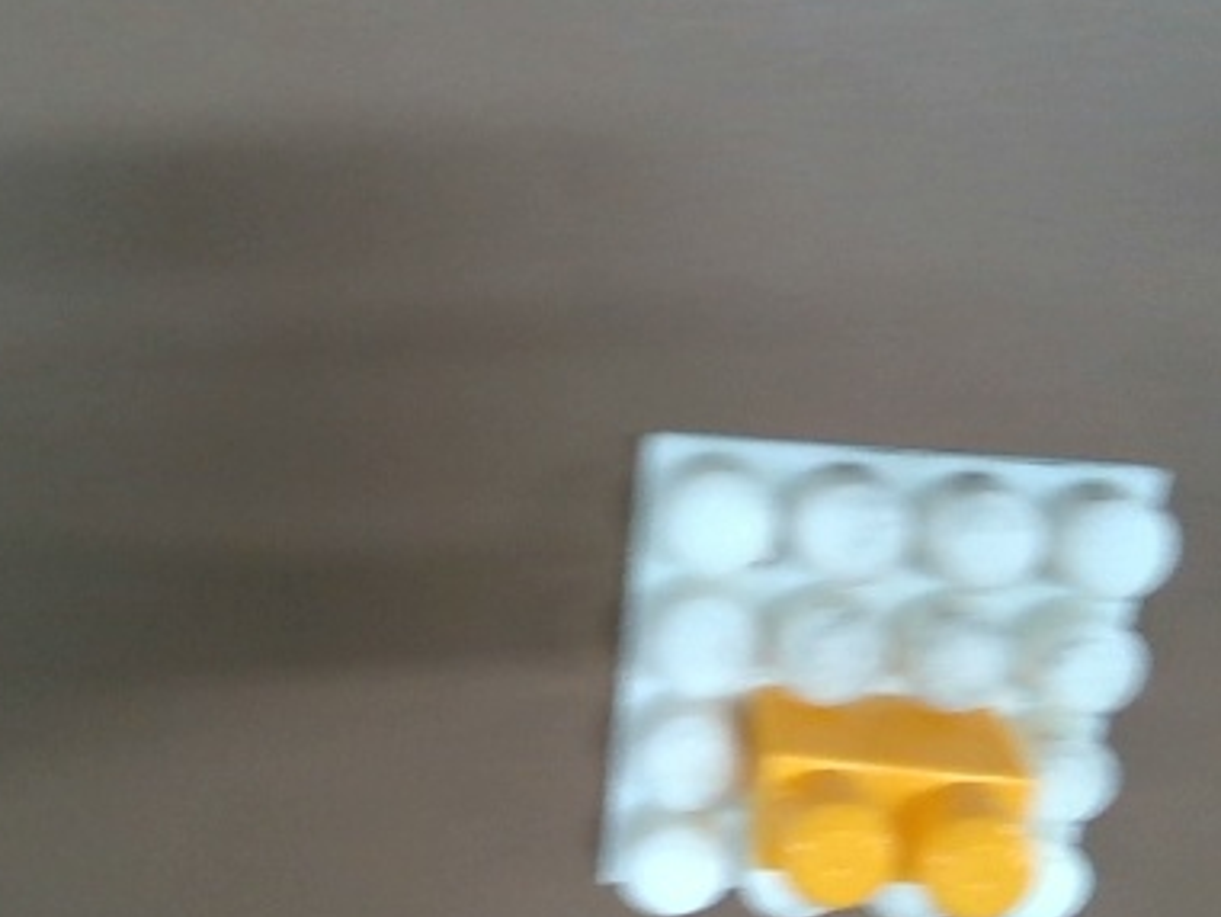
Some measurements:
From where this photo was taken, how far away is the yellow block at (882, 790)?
28.6 centimeters.
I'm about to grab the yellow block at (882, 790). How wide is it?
6.2 centimeters.
